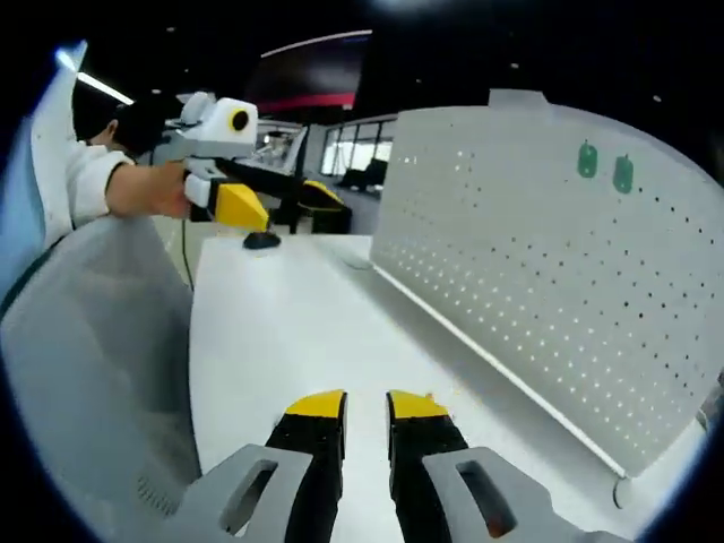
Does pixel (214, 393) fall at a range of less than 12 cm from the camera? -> no
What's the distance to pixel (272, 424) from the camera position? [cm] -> 17.7 cm
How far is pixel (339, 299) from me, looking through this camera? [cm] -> 40.9 cm
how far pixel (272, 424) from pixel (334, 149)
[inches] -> 228.4 in
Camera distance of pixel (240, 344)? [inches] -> 10.2 in
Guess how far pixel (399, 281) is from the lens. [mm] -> 488 mm
